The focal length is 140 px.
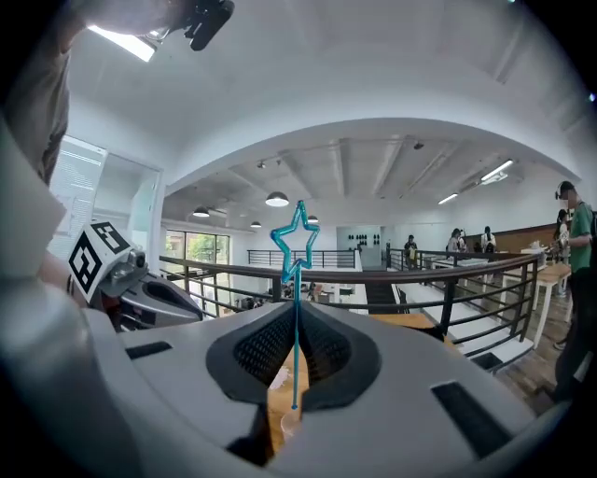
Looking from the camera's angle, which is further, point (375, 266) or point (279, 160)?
point (375, 266)

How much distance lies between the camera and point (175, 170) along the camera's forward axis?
177.8cm

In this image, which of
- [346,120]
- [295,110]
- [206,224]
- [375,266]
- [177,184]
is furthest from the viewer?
[375,266]

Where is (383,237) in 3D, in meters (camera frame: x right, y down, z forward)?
(4.113, 0.095, 6.207)

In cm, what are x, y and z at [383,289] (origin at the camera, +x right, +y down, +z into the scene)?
(329.3, 209.7, 477.6)

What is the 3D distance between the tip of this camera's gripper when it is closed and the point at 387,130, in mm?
1480

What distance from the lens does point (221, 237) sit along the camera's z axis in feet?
22.919

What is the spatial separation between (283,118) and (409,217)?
664.4 cm

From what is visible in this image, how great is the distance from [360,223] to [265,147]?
584.8 cm

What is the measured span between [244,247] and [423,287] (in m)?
8.182

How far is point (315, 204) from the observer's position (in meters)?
6.785

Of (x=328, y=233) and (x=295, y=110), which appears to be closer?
(x=295, y=110)

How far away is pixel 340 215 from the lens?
6476 mm

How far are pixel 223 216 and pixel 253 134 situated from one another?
14.886 ft

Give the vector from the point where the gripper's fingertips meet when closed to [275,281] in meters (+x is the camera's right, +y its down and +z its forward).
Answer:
(-0.175, 0.311, 0.976)

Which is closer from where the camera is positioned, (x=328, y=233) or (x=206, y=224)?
(x=206, y=224)

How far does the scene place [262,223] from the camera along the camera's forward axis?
7528 millimetres

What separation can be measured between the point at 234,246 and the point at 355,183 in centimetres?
683.8

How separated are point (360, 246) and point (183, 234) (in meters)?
8.340

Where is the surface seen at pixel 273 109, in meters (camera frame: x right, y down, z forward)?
(-0.259, -1.318, 1.176)

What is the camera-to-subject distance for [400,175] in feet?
12.933

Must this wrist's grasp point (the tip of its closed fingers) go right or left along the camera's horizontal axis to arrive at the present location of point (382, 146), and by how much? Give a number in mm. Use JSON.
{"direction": "right", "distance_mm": 2147}

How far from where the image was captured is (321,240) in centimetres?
679.5

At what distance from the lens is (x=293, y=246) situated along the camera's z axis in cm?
728.0

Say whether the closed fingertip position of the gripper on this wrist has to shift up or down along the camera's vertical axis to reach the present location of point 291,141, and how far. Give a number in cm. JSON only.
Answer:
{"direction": "up", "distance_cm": 94.7}

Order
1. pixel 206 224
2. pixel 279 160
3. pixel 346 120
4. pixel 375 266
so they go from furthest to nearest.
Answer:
pixel 375 266 → pixel 206 224 → pixel 279 160 → pixel 346 120

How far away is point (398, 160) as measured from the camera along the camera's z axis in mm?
3185
